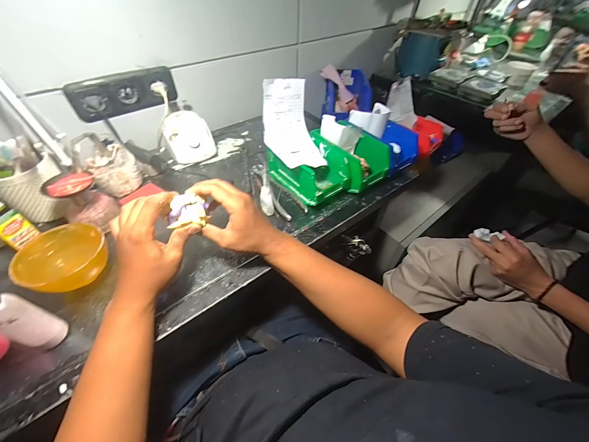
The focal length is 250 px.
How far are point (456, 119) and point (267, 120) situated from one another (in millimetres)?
816

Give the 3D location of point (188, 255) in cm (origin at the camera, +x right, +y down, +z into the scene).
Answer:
(-18.5, 6.1, 43.6)

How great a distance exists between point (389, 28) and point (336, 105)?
0.40 m

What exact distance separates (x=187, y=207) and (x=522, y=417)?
0.42 meters

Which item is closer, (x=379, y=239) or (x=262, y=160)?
(x=262, y=160)

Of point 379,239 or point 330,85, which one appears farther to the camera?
point 330,85

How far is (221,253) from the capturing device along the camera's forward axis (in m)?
0.44

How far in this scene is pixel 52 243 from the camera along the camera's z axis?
0.39 metres

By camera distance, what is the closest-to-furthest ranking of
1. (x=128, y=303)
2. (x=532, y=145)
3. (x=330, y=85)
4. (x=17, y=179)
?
(x=128, y=303)
(x=17, y=179)
(x=532, y=145)
(x=330, y=85)

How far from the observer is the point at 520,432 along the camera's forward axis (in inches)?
7.76

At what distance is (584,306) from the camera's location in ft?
1.57

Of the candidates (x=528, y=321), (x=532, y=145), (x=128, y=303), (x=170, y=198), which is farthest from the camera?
(x=532, y=145)

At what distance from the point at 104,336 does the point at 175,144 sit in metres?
0.43

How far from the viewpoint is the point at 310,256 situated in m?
0.40

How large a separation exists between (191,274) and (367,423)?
31.3 centimetres

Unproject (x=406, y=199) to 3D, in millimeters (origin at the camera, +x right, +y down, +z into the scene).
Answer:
(348, -66, 778)

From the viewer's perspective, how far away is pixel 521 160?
2.851 feet

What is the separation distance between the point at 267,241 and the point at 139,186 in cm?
35.4

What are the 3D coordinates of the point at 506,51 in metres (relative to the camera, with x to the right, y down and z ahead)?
(0.936, -0.749, 1.105)

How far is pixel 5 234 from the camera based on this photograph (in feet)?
1.29

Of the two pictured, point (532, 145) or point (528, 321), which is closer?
point (528, 321)

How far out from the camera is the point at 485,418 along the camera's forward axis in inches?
8.39

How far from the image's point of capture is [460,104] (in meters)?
0.89
